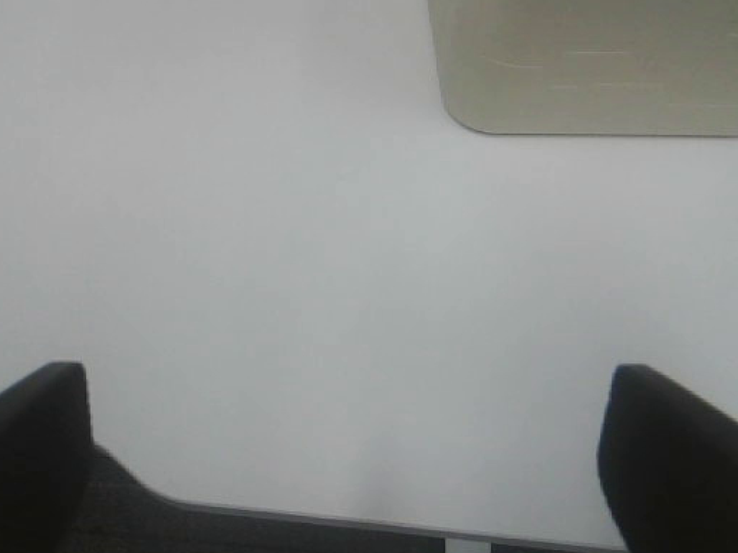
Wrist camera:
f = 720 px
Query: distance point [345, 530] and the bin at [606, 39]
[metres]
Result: about 0.259 m
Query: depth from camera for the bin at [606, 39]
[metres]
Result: about 0.345 m
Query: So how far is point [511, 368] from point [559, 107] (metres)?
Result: about 0.150 m
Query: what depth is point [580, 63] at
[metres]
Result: about 0.364 m
